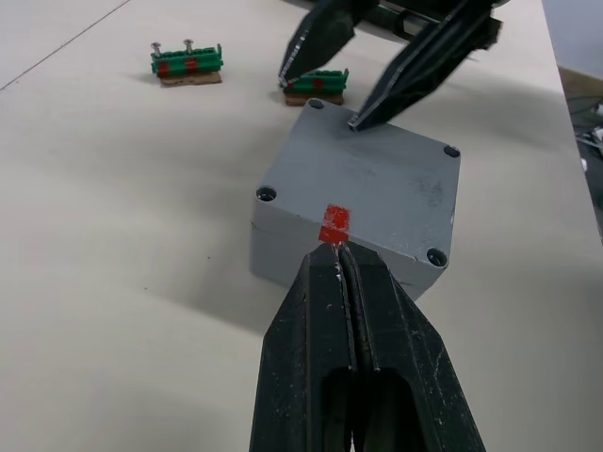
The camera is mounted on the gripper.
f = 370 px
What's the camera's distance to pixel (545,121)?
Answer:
Around 323 mm
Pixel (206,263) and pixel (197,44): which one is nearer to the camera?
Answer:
Pixel (206,263)
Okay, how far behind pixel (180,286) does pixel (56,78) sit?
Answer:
Around 73 mm
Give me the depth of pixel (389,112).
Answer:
Around 169 mm
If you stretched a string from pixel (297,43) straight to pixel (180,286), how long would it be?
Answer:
Around 128 mm
